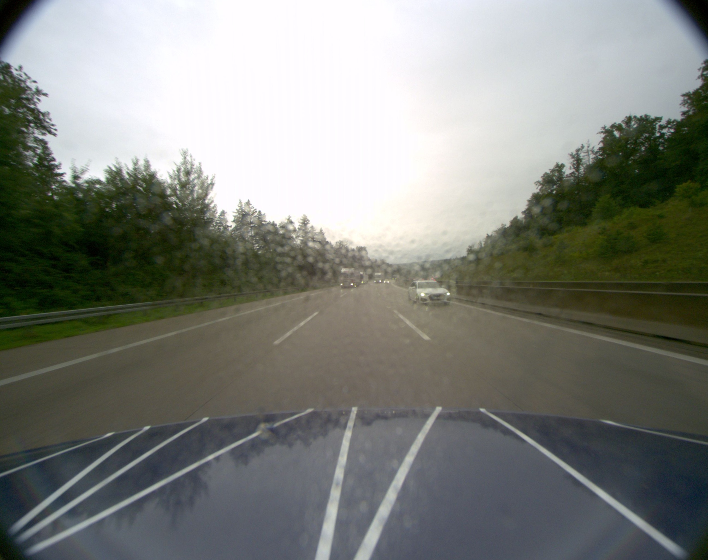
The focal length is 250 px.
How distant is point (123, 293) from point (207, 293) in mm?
8149

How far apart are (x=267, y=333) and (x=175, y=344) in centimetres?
245

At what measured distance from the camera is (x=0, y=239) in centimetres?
1288

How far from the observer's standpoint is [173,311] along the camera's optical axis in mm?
15321

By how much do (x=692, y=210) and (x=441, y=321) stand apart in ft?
150

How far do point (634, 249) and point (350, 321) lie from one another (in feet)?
138

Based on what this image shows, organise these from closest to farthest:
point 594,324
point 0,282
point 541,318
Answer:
point 594,324 → point 541,318 → point 0,282

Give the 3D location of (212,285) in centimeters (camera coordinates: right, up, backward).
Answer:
(-1419, -28, -2465)

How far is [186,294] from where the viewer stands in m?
18.0

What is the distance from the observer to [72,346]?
7099 mm

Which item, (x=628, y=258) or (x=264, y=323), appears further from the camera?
(x=628, y=258)

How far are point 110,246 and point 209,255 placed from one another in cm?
1051

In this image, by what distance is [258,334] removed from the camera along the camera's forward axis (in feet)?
26.4

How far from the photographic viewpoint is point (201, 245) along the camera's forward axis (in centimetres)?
2138

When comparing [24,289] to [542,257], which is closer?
[24,289]

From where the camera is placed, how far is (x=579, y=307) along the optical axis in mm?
7783

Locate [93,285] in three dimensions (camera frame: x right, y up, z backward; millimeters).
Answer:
(-14018, -150, -13330)

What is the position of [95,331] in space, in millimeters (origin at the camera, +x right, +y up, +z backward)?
(-9362, -1741, -8953)

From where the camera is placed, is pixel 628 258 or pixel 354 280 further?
pixel 354 280

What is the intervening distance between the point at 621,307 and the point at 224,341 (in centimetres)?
1080

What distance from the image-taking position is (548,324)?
8.67 metres

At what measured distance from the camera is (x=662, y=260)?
26.4 meters

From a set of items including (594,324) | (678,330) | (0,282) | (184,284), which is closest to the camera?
(678,330)
